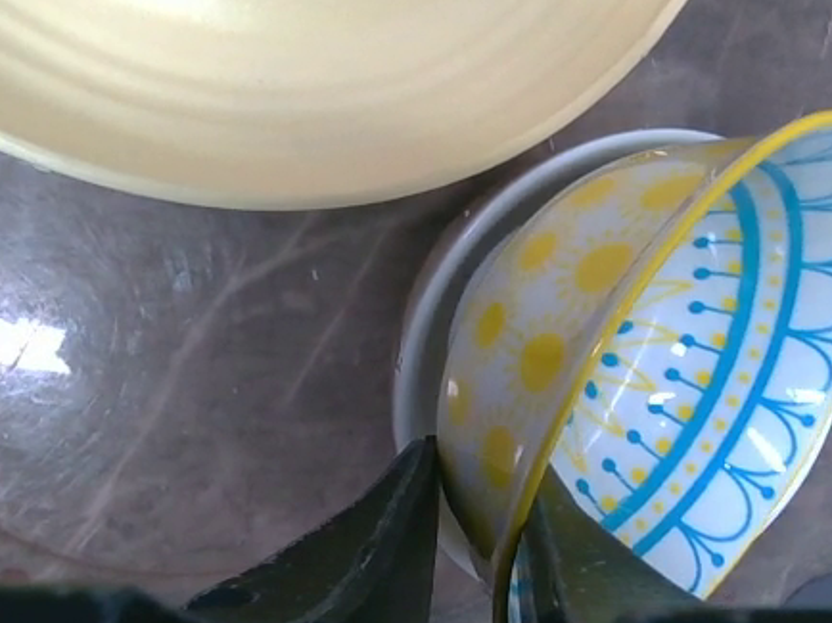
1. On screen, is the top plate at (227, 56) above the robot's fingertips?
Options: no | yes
yes
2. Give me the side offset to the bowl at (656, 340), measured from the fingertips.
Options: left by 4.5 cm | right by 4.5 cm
right by 4.5 cm
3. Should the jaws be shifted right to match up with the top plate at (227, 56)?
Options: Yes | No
No
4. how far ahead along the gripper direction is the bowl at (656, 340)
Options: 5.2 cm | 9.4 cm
5.2 cm
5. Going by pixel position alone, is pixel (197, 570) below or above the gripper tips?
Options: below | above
below
